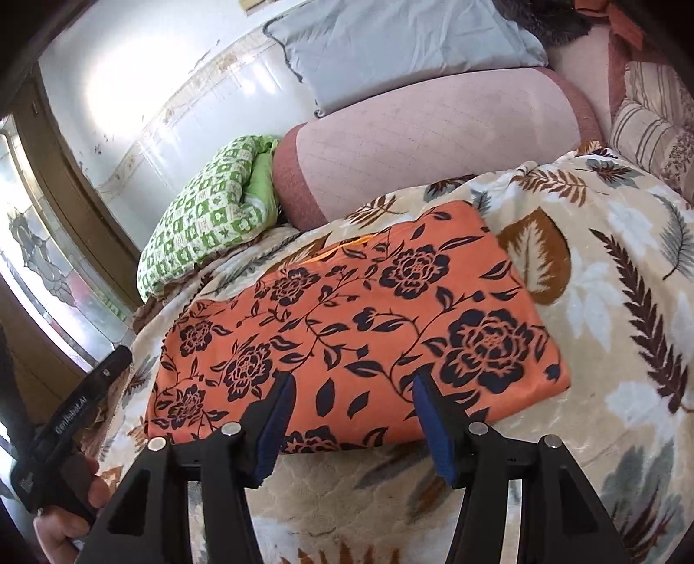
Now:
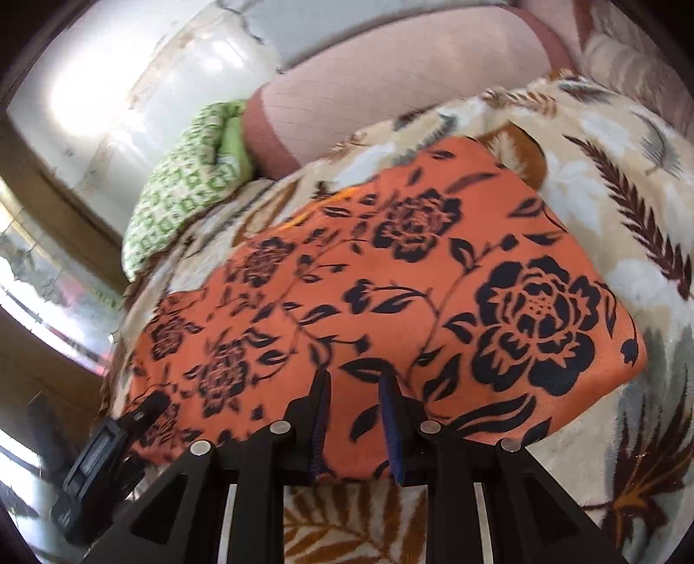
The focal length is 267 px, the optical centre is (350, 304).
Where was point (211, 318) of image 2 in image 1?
[239, 325]
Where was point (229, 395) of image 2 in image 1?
[253, 384]
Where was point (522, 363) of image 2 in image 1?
[474, 371]
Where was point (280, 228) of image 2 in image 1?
[306, 261]
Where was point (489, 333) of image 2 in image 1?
[455, 352]
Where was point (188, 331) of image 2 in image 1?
[217, 333]
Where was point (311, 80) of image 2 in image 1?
[343, 131]
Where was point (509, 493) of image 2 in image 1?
on the gripper
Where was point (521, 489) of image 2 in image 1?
on the gripper
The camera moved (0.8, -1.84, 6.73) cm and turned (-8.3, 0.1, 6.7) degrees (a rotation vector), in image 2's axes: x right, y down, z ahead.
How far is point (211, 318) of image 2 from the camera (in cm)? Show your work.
Match in image 1: (239, 325)
Lens distortion: too large to triangulate
Depth by eye ≈ 28.4 cm
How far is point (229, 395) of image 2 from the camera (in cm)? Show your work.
Match in image 1: (253, 384)
Lens distortion: too large to triangulate
Depth by eye ≈ 19.8 cm
